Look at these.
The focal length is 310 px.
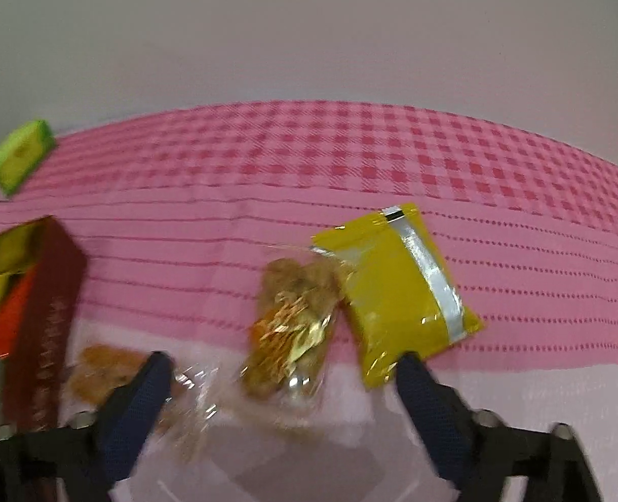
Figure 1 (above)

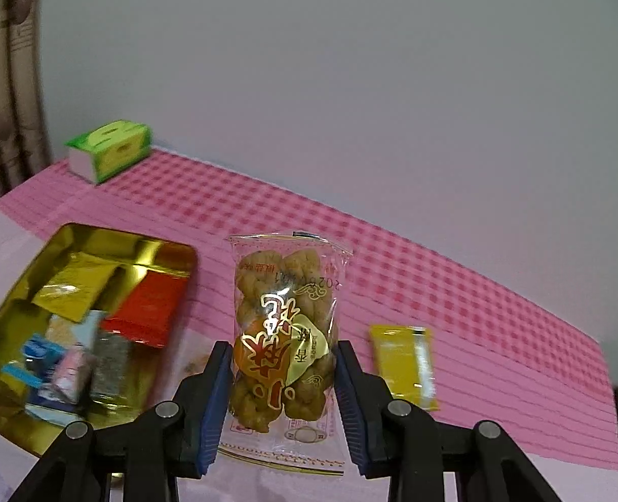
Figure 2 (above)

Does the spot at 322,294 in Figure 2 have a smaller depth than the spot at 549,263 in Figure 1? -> yes
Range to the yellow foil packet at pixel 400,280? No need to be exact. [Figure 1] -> 16 centimetres
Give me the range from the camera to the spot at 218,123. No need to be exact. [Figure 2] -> 49 centimetres
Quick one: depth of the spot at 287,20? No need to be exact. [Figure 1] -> 27 centimetres
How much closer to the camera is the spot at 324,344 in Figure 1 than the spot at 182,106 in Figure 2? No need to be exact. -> 34 centimetres
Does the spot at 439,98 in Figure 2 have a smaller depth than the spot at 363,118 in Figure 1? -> no
